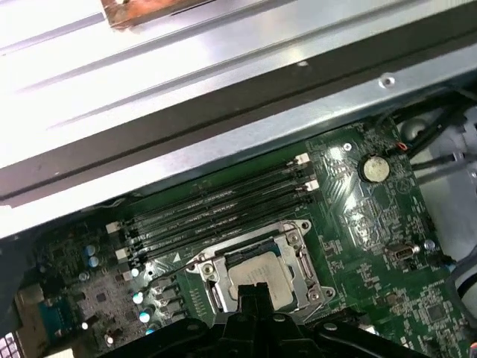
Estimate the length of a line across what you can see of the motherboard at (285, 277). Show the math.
True size ≈ 27.9 cm
Edge pixels: (85, 338), (434, 232)
Size in the image = √((434 - 85)² + (338 - 232)²) = 365 px
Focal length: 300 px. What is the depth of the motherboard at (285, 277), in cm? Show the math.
Depth = focal length × true size / size in the image = 300 × 27.9 / 365 = 22.9 cm
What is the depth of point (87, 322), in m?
0.220
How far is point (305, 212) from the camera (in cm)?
23.1
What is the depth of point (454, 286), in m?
0.218
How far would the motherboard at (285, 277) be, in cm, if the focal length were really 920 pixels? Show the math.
Depth = focal length × true size / size in the image = 920 × 27.9 / 365 = 70.3 cm
